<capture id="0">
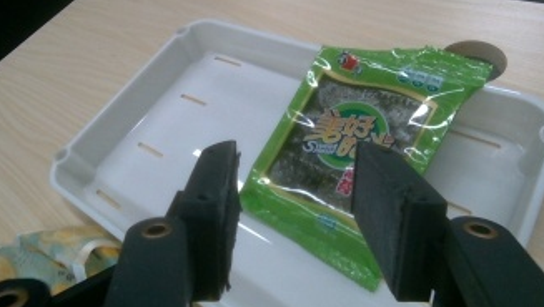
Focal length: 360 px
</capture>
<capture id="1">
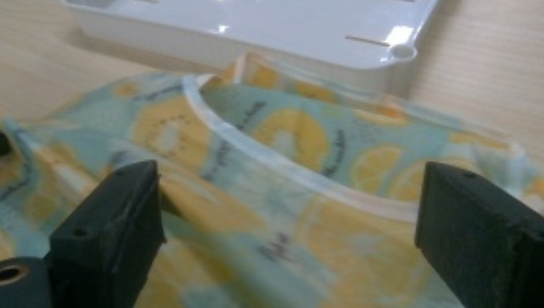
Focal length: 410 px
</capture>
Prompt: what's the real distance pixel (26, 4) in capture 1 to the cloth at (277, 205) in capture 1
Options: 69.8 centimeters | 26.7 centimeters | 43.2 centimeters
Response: 43.2 centimeters

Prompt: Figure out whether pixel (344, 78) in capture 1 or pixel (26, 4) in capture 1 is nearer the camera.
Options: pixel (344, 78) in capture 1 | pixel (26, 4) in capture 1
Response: pixel (344, 78) in capture 1

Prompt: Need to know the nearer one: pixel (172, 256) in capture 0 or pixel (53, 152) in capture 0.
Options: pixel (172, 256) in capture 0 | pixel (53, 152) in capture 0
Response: pixel (172, 256) in capture 0

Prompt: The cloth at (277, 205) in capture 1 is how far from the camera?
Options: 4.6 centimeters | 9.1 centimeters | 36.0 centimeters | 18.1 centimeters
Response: 18.1 centimeters

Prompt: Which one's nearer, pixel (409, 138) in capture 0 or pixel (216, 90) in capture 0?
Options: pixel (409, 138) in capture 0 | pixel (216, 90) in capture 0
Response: pixel (409, 138) in capture 0

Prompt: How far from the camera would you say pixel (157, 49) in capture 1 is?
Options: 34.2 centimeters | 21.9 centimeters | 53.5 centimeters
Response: 34.2 centimeters

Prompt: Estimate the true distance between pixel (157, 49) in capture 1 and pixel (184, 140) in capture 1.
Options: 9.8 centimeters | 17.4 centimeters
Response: 17.4 centimeters

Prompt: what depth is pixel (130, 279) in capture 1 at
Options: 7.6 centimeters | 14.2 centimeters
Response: 7.6 centimeters

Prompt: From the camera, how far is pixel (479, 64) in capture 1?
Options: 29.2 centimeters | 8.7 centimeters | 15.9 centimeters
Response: 29.2 centimeters

